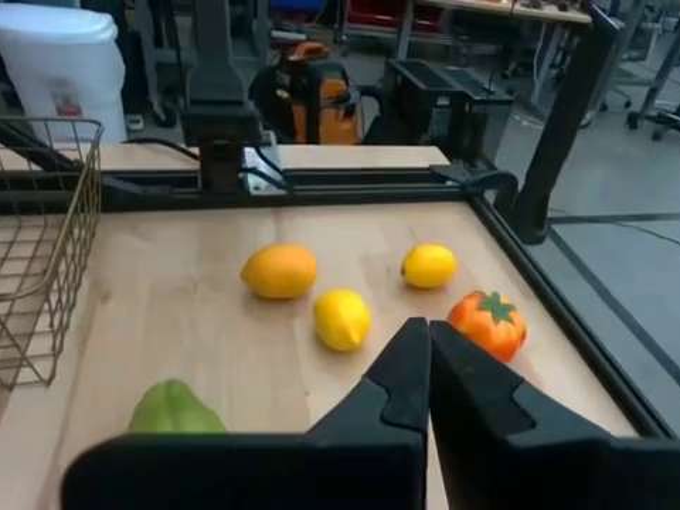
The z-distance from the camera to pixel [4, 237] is 0.561 meters.
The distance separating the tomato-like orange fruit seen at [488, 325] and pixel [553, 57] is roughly 3.774 meters.
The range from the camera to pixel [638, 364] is 1.592 meters.
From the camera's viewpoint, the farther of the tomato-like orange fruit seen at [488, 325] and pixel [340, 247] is pixel [340, 247].
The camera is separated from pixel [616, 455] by 0.033 meters.
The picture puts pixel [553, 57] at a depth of 3.457 meters.
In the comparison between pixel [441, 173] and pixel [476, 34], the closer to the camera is pixel [441, 173].
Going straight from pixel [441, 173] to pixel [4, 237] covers 0.584 meters.
